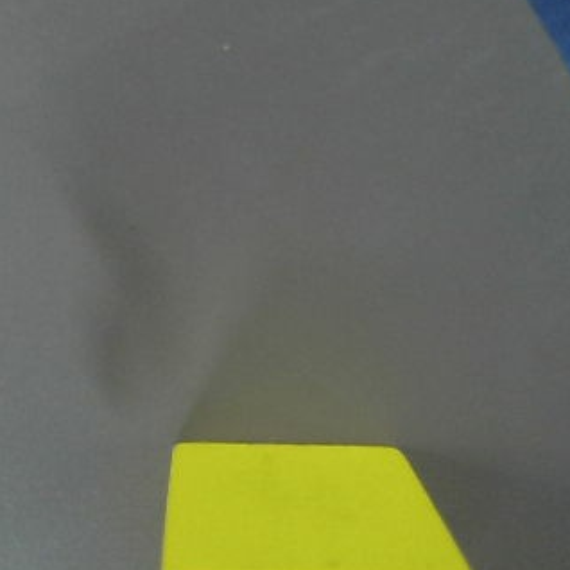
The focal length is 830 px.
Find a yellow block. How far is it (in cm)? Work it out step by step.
Pixel: (273, 524)
Endpoints: (167, 524), (443, 524)
Size in pixels = 443 - 167 = 276 px
Actual size: about 4.9 cm
Depth = focal length * actual size / size in pixels = 830 * 4.9 / 276 = 14.7 cm
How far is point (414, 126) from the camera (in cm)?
17.5
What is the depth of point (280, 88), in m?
0.175
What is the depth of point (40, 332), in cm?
18.1
